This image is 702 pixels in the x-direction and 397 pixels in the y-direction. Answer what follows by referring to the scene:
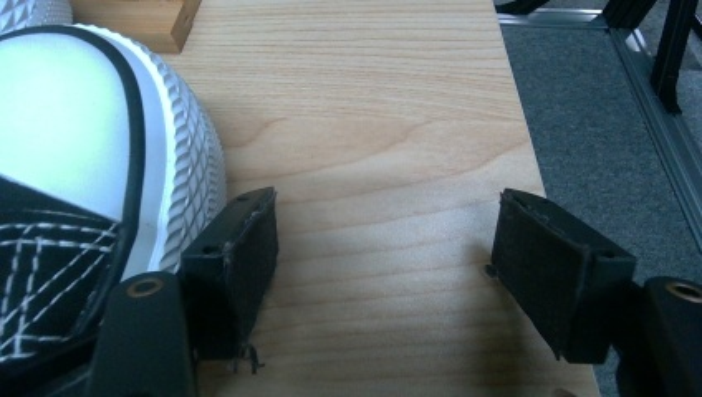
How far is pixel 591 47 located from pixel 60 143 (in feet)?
4.405

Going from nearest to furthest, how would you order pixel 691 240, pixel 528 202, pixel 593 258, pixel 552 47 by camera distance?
pixel 593 258 → pixel 528 202 → pixel 691 240 → pixel 552 47

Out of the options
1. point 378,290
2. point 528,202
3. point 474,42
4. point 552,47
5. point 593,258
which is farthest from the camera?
point 552,47

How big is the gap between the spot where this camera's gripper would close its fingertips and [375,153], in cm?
2.8

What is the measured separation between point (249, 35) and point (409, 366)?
0.147 meters

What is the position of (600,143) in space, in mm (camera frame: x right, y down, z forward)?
(631, -139, 903)

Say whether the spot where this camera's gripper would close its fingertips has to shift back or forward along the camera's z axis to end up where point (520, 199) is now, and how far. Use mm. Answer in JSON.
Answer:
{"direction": "back", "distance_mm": 26}

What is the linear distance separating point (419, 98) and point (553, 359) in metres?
0.098

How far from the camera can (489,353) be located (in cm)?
9.8

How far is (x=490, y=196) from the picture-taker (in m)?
0.121

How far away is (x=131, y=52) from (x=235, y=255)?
0.063 m

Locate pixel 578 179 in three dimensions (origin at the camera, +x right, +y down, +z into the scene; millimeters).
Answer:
(545, -44, 854)

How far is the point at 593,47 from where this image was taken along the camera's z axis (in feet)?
3.516

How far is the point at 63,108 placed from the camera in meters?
0.081

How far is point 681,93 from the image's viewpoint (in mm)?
980

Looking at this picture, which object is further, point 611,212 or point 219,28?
point 611,212

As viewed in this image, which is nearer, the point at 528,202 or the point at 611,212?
the point at 528,202

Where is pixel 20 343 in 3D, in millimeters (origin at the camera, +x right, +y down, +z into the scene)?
(-54, 24, 58)

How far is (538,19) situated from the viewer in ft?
3.725

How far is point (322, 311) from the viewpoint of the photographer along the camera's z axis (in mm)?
103

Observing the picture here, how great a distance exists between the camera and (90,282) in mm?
74

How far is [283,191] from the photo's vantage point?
0.122m

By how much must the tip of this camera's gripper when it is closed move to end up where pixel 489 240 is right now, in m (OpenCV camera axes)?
(0.035, 0.007, 0.001)

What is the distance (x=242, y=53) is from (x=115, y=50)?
71 millimetres

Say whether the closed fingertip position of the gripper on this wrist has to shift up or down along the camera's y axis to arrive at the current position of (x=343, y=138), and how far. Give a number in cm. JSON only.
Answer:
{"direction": "up", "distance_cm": 2.9}

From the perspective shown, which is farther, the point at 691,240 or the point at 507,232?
the point at 691,240

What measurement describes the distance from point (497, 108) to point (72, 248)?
0.456 feet
